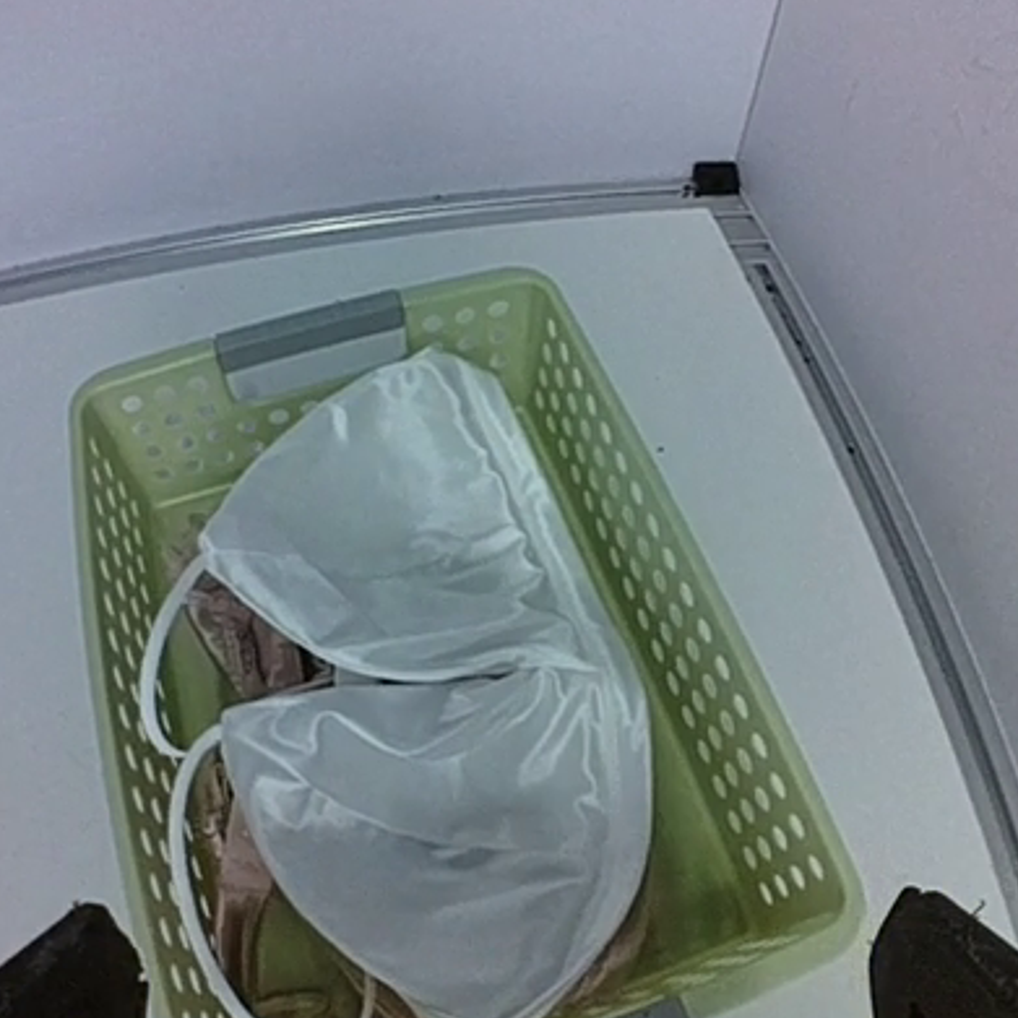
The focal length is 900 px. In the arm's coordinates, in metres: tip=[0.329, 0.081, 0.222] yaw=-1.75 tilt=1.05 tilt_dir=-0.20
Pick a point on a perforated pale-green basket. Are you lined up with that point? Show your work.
Perforated pale-green basket: pixel (753, 889)
Going straight down, the gripper lands at: (502, 1010)
Gap right in the image: about 0.093 m
Gap up in the image: about 0.042 m
Image right, in the arm's axes = (cos(yaw), sin(yaw)) = (cos(-1.75), sin(-1.75)) = (-0.178, -0.984)
Image up, in the arm's axes = (-sin(yaw), cos(yaw)) = (0.984, -0.178)
Move = gap right * image right + gap up * image up = 0.093 * (-0.178, -0.984) + 0.042 * (0.984, -0.178) = (0.025, -0.099) m
Goal = tip + move = (0.329, 0.081) + (0.025, -0.099) = (0.354, -0.018) m
Length of the move = sqrt(0.025^2 + (-0.099)^2) = 0.102 m
Lined up (within 0.02 m)? 0.102 >= 0.02, so no
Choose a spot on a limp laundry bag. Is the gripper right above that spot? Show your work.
Limp laundry bag: pixel (454, 811)
Going straight down, the gripper lands at: (502, 1010)
Gap right in the image: about -0.014 m
Gap up in the image: about 0.067 m
Image right, in the arm's axes = (cos(yaw), sin(yaw)) = (cos(-1.75), sin(-1.75)) = (-0.178, -0.984)
Image up, in the arm's axes = (-sin(yaw), cos(yaw)) = (0.984, -0.178)
Move = gap right * image right + gap up * image up = -0.014 * (-0.178, -0.984) + 0.067 * (0.984, -0.178) = (0.068, 0.002) m
Goal = tip + move = (0.329, 0.081) + (0.068, 0.002) = (0.397, 0.083) m
Length of the move = sqrt(0.068^2 + 0.002^2) = 0.068 m
Lined up (within 0.02 m)? 0.068 >= 0.02, so no
